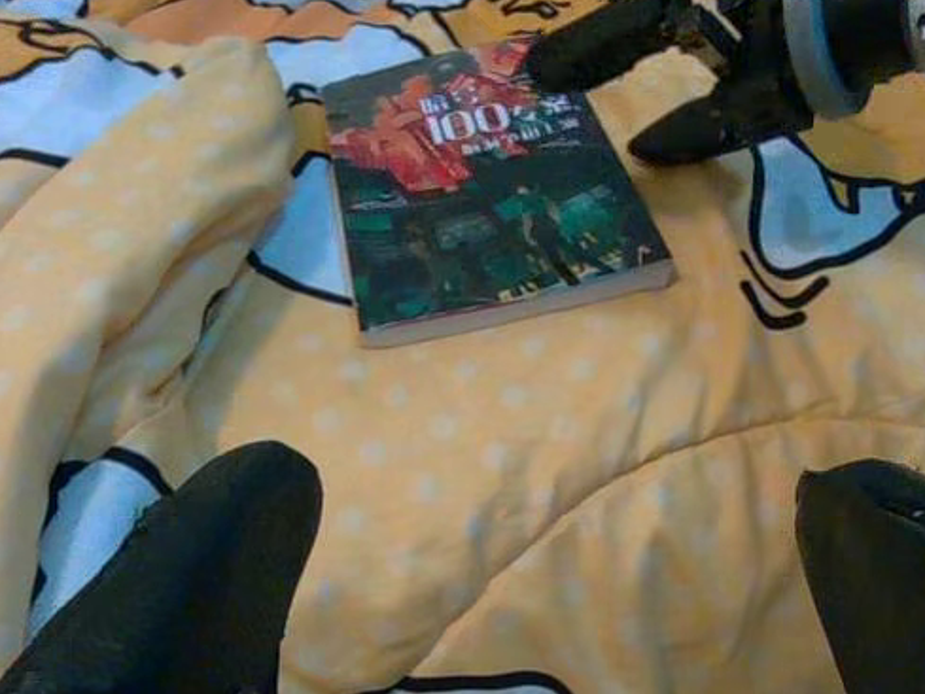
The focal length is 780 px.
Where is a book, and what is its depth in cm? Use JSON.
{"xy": [490, 208], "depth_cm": 38.1}
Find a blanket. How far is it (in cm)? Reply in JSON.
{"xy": [558, 666], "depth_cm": 30.4}
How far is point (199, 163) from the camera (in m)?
0.326
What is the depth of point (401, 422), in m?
0.315
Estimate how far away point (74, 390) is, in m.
0.266
